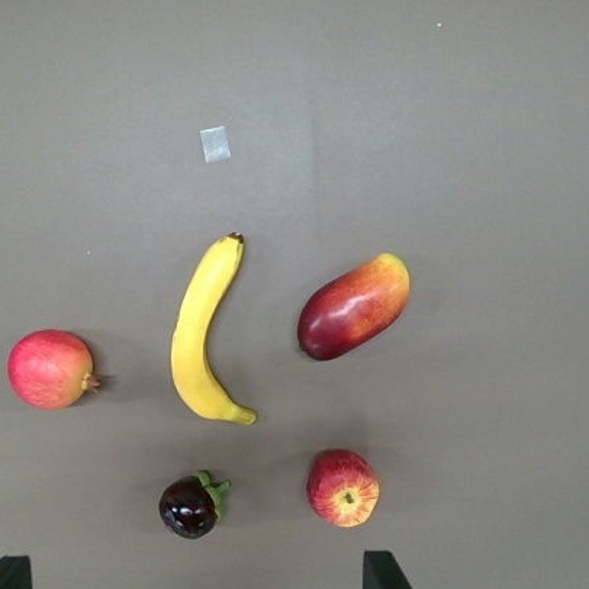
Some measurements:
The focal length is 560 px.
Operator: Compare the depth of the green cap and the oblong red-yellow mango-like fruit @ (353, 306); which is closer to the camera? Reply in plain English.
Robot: The oblong red-yellow mango-like fruit is in front.
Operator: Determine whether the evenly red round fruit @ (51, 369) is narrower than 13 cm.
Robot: Yes.
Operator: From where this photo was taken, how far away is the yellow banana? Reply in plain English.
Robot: Depth: 53.6 cm.
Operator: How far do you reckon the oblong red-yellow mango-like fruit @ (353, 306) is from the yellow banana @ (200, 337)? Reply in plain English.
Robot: Close to 14.4 cm.
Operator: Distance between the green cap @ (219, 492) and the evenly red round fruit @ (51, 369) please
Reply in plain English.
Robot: It's about 21.1 cm.
